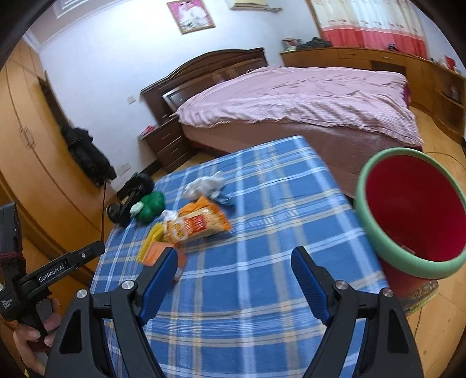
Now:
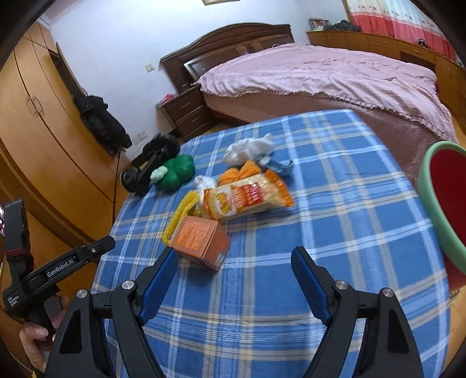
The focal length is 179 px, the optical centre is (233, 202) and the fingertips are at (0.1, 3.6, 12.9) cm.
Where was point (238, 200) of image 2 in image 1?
[189, 228]
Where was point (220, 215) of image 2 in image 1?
[176, 239]
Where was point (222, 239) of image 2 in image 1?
[181, 258]
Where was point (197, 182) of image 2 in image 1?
[164, 215]
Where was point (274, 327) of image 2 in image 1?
[215, 320]
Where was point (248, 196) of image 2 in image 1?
[195, 225]
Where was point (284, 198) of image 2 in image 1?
[223, 224]
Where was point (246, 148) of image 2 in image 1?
[200, 186]
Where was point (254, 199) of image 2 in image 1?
[200, 227]
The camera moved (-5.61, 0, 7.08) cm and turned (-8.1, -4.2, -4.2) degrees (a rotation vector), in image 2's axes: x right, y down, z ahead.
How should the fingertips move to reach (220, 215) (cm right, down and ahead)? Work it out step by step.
Match in image 1: (176, 239)
Lens distortion: too large to triangulate
Depth ≈ 20.7 cm
Right of the camera = (x − centre x) × depth ÷ focal length = (220 − 233) × 20.7 ÷ 179 = -1.5 cm
Down from the camera = (y − centre y) × depth ÷ focal length = (215 − 202) × 20.7 ÷ 179 = 1.5 cm
Offset = (right, down, depth) − fingertips = (-1.5, 1.5, 20.7) − (0.1, 3.6, 12.9) = (-1.6, -2.1, 7.8) cm
If I closed now, would that point be between the fingertips? no
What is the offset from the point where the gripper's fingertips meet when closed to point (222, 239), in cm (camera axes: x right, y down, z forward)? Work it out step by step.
Match in image 1: (181, 258)
Lens distortion: too large to triangulate
Depth ≈ 19.4 cm
Right of the camera = (x − centre x) × depth ÷ focal length = (222 − 233) × 19.4 ÷ 179 = -1.2 cm
Down from the camera = (y − centre y) × depth ÷ focal length = (239 − 202) × 19.4 ÷ 179 = 4.0 cm
Offset = (right, down, depth) − fingertips = (-1.2, 4.0, 19.4) − (0.1, 3.6, 12.9) = (-1.3, 0.4, 6.5) cm
If I closed now, would that point be between the fingertips? no
